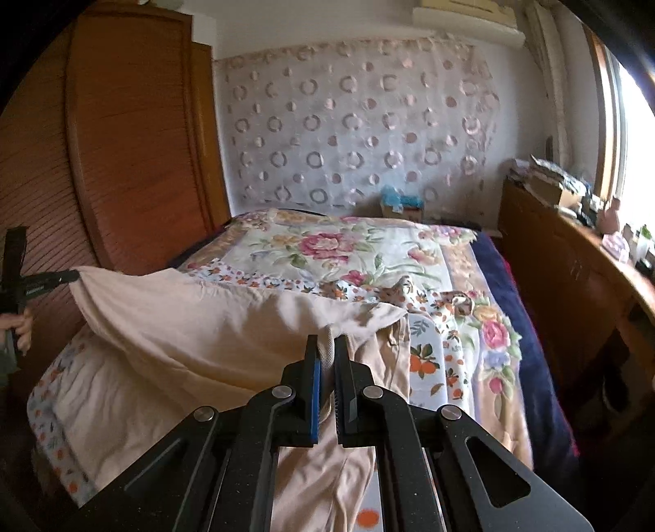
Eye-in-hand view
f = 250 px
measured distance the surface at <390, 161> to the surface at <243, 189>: 1.30 m.
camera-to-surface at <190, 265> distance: 1.07 m.
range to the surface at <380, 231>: 1.35 m.
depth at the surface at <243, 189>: 2.14 m.
